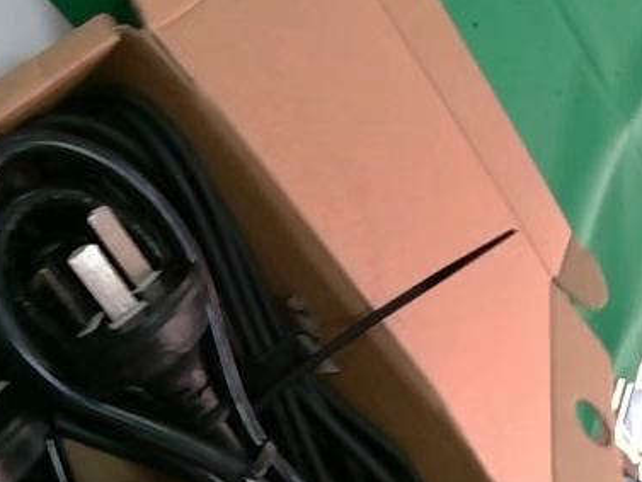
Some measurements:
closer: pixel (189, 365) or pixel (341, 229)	pixel (189, 365)
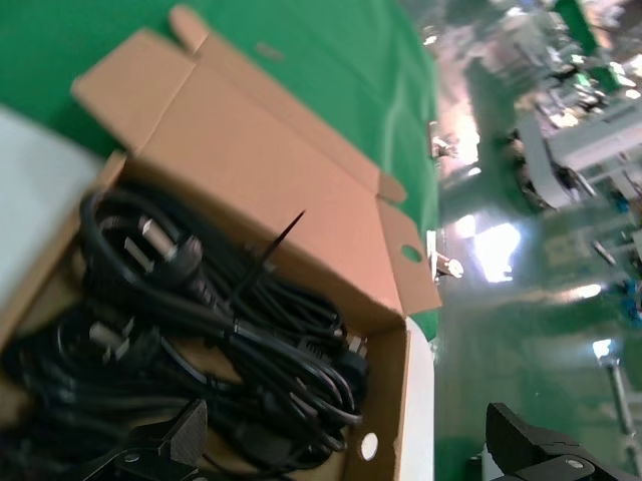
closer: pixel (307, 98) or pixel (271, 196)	pixel (271, 196)
